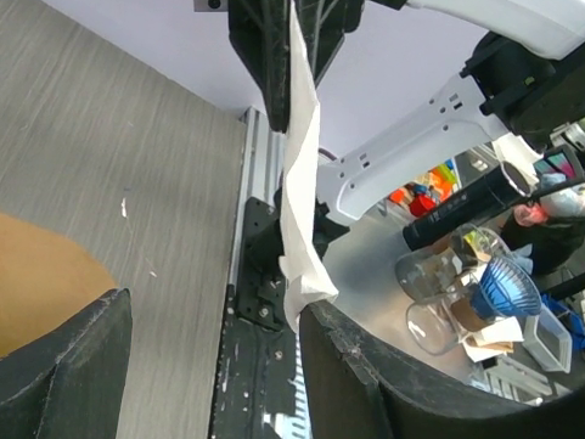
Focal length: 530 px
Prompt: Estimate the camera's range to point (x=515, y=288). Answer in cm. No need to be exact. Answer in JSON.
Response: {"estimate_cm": 81}

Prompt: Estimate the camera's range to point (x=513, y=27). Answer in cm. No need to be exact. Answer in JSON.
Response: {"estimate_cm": 42}

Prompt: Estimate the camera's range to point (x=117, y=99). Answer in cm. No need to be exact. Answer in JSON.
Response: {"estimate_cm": 70}

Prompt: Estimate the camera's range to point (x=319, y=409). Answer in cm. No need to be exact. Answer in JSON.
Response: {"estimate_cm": 11}

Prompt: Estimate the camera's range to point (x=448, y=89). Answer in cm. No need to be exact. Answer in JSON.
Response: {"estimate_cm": 54}

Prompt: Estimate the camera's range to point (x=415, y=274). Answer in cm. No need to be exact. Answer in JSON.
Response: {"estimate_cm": 92}

